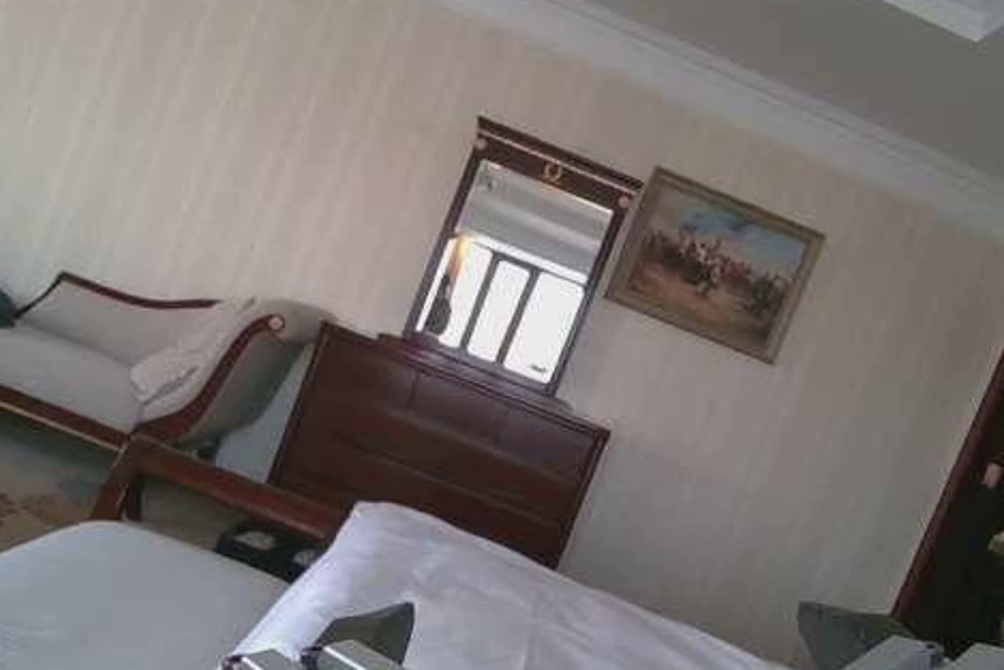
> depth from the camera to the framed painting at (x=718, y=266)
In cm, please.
The framed painting at (x=718, y=266) sits about 368.8cm away.
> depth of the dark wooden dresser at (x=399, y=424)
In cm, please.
The dark wooden dresser at (x=399, y=424) sits about 321.6cm away.
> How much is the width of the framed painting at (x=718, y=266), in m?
0.802m or so.
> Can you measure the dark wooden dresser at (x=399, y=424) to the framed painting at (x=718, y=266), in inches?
The distance is about 60.9in.
